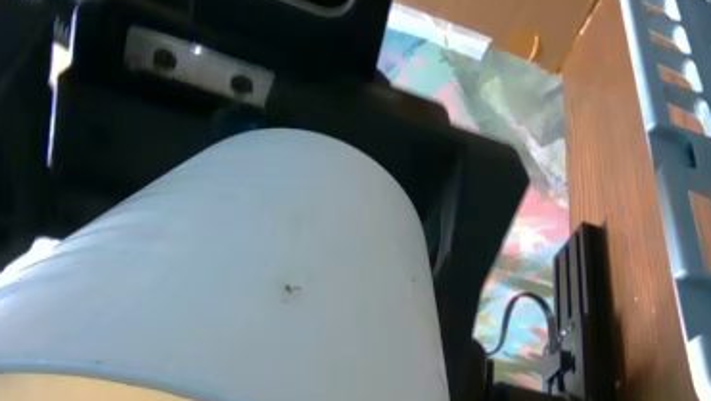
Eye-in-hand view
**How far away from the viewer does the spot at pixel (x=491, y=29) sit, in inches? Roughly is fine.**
34 in

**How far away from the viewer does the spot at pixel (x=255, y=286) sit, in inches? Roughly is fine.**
3 in

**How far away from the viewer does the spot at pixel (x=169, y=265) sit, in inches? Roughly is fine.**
3 in

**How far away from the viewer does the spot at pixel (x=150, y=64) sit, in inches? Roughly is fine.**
6 in

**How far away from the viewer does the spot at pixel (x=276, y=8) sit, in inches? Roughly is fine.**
6 in

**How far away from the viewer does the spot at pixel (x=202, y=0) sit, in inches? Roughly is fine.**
6 in

